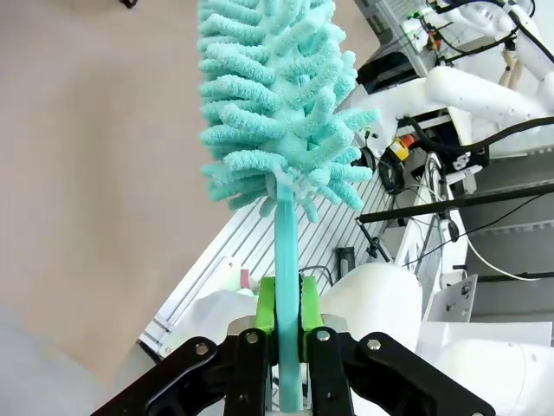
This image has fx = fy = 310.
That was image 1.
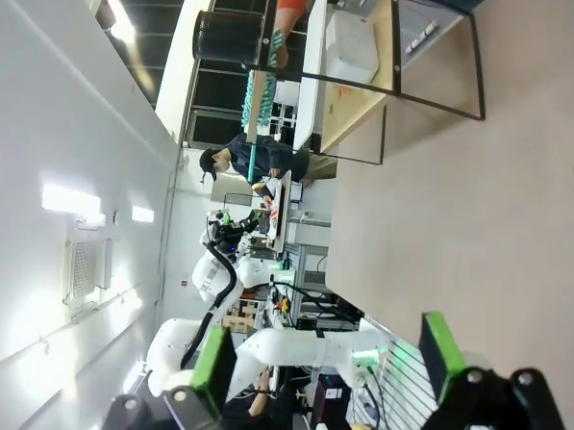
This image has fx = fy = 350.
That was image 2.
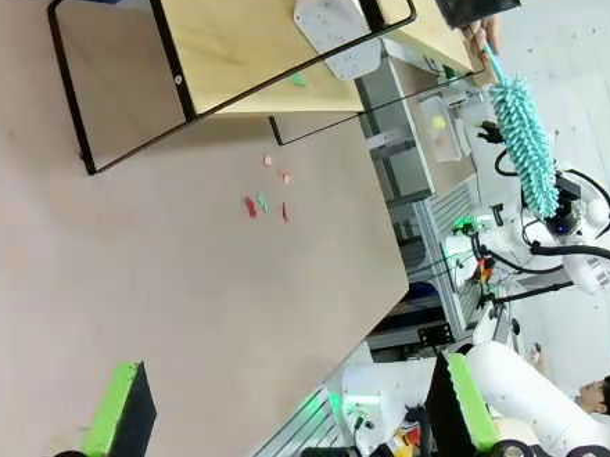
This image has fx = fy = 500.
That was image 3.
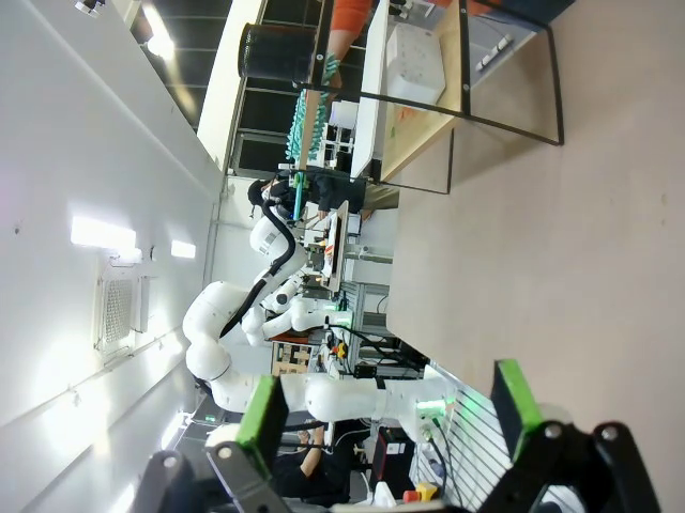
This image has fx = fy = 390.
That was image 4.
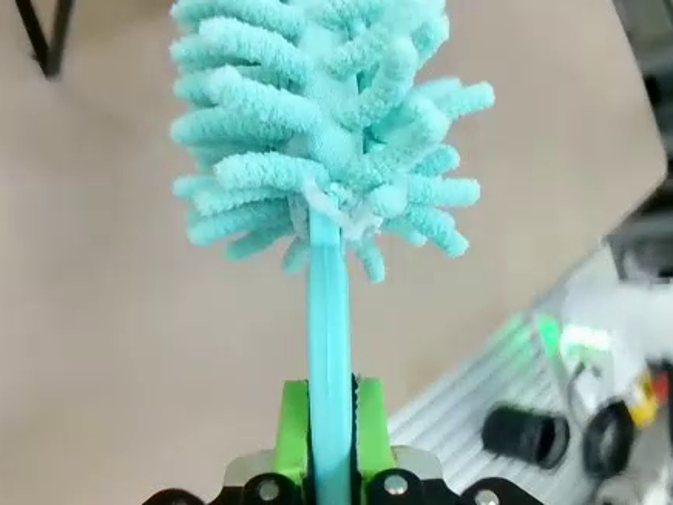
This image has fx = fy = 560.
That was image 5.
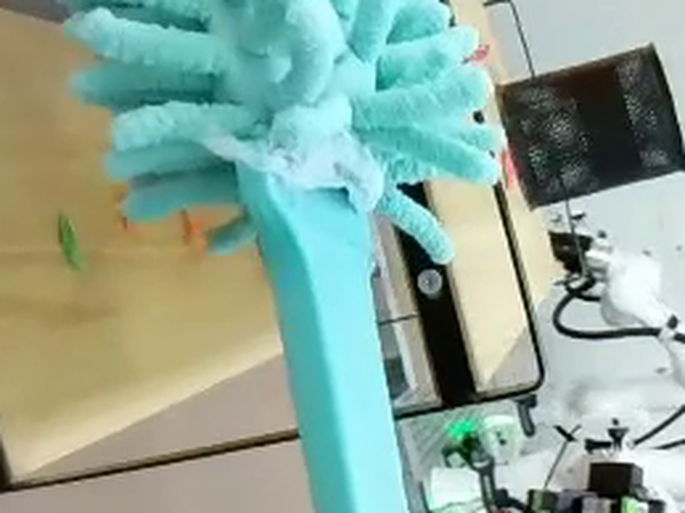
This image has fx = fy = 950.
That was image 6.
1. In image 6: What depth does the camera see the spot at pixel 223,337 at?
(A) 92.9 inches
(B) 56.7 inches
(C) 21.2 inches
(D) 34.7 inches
(C) 21.2 inches
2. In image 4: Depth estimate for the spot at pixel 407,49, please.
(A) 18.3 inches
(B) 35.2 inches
(A) 18.3 inches
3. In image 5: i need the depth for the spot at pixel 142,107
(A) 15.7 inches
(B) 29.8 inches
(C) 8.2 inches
(A) 15.7 inches
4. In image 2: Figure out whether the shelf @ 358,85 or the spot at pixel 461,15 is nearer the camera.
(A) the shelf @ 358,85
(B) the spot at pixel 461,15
(A) the shelf @ 358,85
